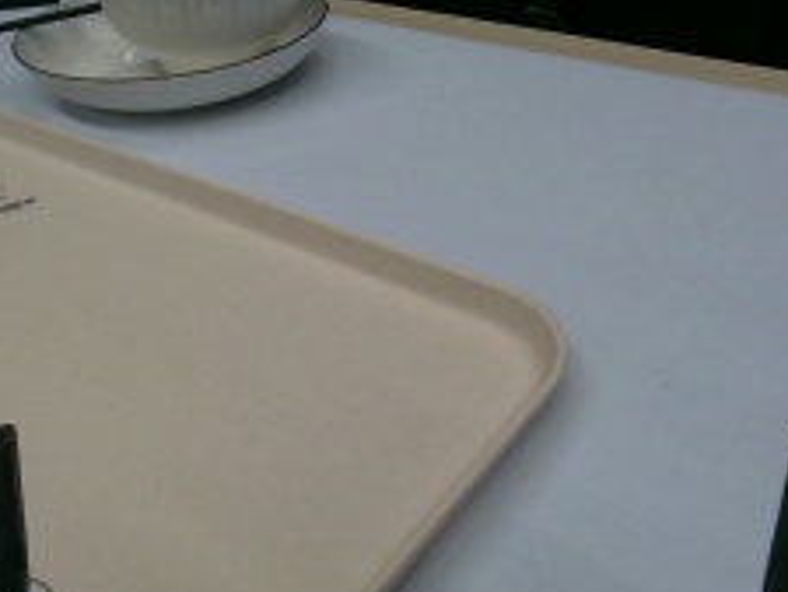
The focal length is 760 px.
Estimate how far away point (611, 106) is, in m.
0.375
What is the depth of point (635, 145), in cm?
34.5
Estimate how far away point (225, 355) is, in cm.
25.4
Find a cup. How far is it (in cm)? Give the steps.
Position in the image: (201, 19)
Edges: (106, 19), (285, 19)
Apparent span = 285 - 106 = 179 px
Physical span ≈ 9.7 cm
Distance from the camera = focal length * physical span / apparent span = 760 * 9.7 / 179 = 41.2 cm
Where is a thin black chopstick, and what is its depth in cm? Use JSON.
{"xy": [75, 12], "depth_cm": 44.5}
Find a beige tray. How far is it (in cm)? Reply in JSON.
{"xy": [271, 383], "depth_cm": 24.2}
